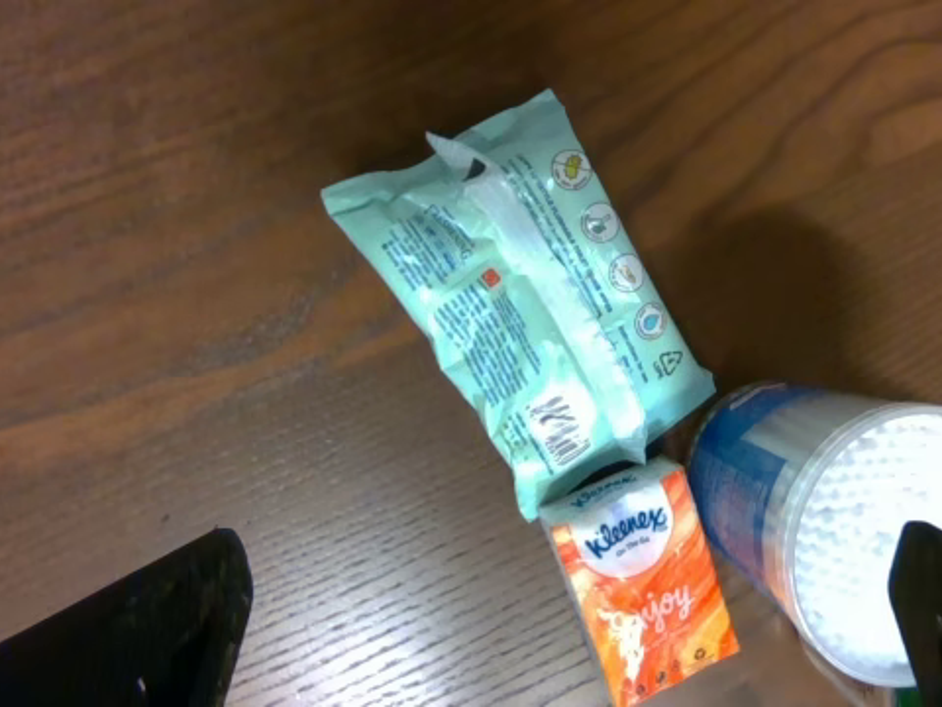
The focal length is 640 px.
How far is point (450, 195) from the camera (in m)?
0.198
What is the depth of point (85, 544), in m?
0.209
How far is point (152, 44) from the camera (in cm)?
20.3
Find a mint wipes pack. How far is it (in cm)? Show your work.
Location: (483, 228)
Endpoints: (432, 135), (612, 462)
Size in pixels = √((612 - 432)² + (462 - 135)²) = 373 px
True size ≈ 12.5 cm
Distance from the camera = focal length · true size / size in pixels = 640 · 12.5 / 373 = 21.4 cm
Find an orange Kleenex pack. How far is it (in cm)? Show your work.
Location: (625, 523)
Endpoints: (578, 607), (709, 556)
Size in pixels = √((709 - 578)² + (607 - 556)²) = 141 px
True size ≈ 5.0 cm
Distance from the camera = focal length · true size / size in pixels = 640 · 5.0 / 141 = 22.7 cm
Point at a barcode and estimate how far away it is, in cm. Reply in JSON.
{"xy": [558, 431], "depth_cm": 22.0}
